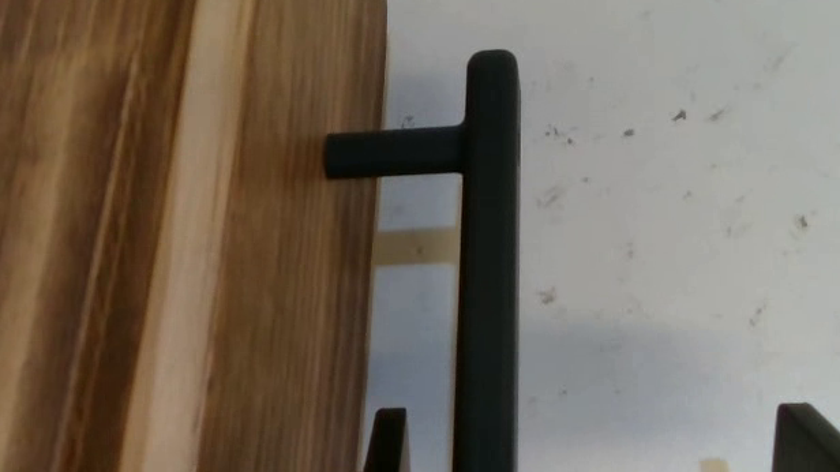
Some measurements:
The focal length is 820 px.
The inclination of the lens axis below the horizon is 61 degrees.
